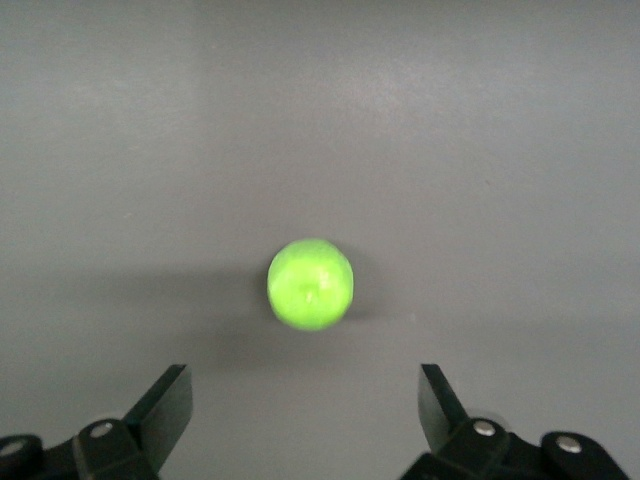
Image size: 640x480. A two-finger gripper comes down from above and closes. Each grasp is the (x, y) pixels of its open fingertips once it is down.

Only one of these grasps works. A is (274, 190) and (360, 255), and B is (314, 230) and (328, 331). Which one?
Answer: B

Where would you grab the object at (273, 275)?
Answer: [[257, 275], [364, 290]]

